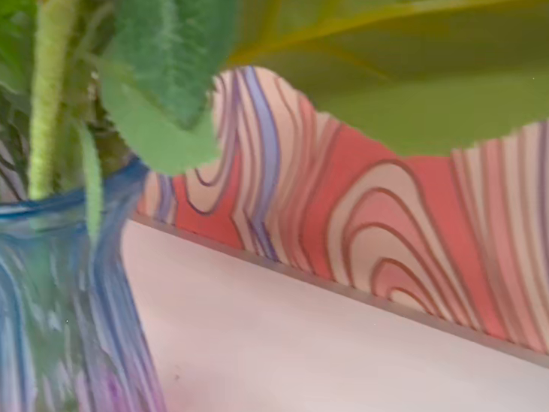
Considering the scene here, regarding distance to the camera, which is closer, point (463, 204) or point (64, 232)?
point (64, 232)

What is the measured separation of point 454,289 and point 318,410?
0.176 metres

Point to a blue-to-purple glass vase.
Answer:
(79, 372)

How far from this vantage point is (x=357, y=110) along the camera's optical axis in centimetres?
17.7

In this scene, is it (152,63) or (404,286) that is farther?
(404,286)

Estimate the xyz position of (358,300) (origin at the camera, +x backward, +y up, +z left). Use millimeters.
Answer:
(-505, -83, -70)

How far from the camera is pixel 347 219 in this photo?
511 mm

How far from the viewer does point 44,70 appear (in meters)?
0.112

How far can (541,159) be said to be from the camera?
0.434 meters

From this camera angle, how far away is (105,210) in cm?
15.9

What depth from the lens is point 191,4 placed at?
106 mm

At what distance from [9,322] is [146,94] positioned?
0.115 metres

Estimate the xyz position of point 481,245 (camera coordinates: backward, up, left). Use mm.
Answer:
(-469, -33, -152)

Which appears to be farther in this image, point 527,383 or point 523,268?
point 523,268

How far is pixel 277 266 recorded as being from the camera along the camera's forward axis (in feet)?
1.784

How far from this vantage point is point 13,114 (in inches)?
5.48

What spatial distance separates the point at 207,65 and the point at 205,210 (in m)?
0.477

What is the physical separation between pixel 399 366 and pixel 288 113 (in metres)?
0.225
